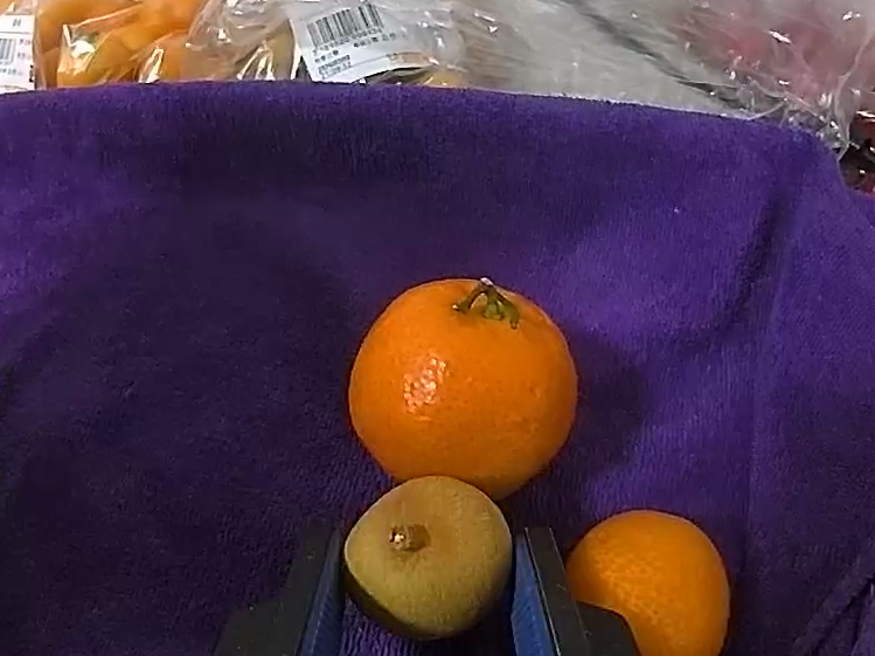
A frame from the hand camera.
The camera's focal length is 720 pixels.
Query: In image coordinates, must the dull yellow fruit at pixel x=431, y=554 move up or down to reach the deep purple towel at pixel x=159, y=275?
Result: up
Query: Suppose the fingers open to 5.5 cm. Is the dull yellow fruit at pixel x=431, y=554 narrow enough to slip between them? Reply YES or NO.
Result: YES
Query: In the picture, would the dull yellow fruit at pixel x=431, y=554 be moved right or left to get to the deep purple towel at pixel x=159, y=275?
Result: left
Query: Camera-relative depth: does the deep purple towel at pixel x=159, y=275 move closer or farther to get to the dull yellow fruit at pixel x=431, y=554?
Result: closer
